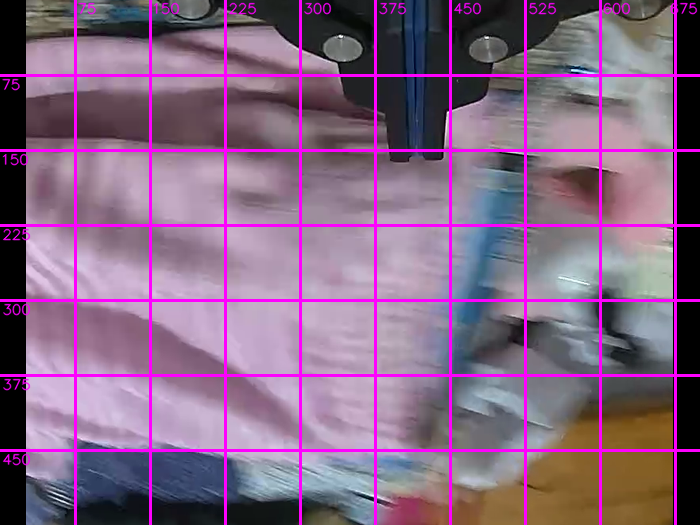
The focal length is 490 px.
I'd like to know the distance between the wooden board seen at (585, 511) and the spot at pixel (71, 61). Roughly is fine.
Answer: approx. 650 mm
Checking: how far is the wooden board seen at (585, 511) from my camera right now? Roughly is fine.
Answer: approx. 499 mm
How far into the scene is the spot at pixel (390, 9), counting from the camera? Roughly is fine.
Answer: approx. 71 mm
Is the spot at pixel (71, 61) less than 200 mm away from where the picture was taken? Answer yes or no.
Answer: yes
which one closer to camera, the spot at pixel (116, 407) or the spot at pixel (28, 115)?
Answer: the spot at pixel (28, 115)
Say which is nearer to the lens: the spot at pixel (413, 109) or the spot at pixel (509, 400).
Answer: the spot at pixel (413, 109)
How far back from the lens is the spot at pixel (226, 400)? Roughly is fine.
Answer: approx. 209 mm
